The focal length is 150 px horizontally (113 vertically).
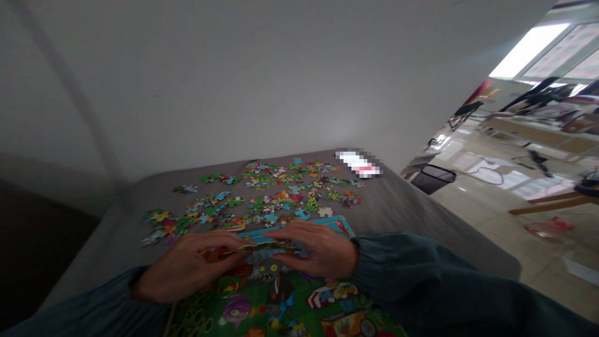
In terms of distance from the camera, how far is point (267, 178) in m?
0.41

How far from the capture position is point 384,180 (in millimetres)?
432

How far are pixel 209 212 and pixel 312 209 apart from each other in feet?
0.71

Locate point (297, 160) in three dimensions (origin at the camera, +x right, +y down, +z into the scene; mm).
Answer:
(-20, -36, 490)

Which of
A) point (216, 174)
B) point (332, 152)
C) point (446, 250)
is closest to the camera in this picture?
point (446, 250)

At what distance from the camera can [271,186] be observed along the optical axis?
38.9 centimetres

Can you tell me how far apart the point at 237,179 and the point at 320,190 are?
0.728 ft

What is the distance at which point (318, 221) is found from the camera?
0.32 meters

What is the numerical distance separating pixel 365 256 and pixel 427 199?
0.993 feet

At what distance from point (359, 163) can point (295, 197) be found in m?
0.28

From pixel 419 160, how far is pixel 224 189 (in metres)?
1.51

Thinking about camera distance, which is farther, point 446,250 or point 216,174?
point 216,174

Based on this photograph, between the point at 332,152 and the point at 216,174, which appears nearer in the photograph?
the point at 216,174

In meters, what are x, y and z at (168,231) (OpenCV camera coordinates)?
(-0.252, 0.153, 0.279)

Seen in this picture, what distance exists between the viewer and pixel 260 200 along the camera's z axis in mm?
350

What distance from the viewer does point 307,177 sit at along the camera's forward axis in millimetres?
426

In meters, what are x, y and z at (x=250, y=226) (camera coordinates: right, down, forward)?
(-0.106, 0.151, 0.297)

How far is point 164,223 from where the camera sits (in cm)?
29.2

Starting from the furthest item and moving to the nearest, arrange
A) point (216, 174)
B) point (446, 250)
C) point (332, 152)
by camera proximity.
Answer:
point (332, 152) → point (216, 174) → point (446, 250)

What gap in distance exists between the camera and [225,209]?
322 mm

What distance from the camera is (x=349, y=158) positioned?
0.52 meters

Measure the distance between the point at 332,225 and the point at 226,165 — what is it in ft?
1.21
